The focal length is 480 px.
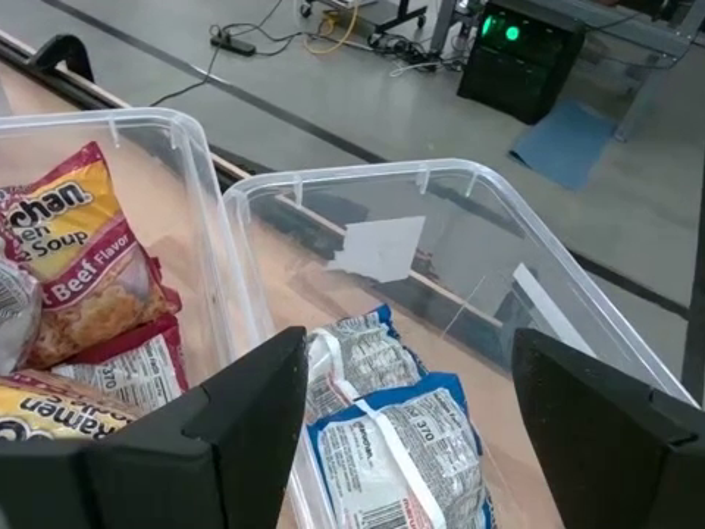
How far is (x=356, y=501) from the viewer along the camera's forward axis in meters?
0.251

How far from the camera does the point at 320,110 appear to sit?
2.367 meters

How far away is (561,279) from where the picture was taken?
263 mm

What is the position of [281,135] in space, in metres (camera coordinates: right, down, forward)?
(-0.319, -0.581, 2.164)

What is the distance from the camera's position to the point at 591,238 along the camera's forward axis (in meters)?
1.796

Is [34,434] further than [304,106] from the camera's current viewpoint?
No

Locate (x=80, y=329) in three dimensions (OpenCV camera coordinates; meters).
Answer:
(-0.158, 0.038, 0.280)

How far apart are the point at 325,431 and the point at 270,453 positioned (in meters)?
0.205

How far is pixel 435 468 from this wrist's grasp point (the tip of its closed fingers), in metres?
0.181

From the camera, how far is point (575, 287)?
10.02 inches

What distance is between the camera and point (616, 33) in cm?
224.8

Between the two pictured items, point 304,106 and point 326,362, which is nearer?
point 326,362

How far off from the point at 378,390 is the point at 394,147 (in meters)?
2.059

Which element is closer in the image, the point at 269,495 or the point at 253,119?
the point at 269,495

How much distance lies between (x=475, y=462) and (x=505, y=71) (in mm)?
2674

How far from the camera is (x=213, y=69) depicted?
2.468m

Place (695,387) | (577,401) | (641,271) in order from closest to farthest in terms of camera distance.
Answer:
(577,401) → (695,387) → (641,271)

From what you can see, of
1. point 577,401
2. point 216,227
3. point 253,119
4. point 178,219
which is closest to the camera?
point 577,401

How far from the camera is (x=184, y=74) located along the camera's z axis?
239.3 cm

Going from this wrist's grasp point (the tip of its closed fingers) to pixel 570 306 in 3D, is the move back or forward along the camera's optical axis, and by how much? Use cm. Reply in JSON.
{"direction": "forward", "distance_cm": 15.3}

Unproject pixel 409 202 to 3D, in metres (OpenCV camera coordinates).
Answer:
(0.039, -0.043, 0.326)

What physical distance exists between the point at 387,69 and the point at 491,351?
2.735 metres

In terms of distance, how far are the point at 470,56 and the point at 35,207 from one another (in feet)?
9.057

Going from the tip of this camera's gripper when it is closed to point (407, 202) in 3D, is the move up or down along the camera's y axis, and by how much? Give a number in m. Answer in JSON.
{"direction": "up", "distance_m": 0.062}

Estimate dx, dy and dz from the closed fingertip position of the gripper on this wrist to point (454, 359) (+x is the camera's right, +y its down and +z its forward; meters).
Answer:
(0.070, 0.058, 0.279)

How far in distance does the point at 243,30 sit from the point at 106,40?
2.508 feet

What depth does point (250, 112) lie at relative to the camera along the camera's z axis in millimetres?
2257
